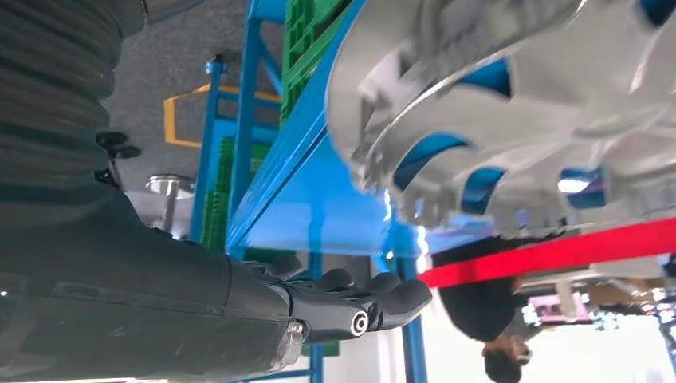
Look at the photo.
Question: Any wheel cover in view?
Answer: Yes.

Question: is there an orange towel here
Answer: No.

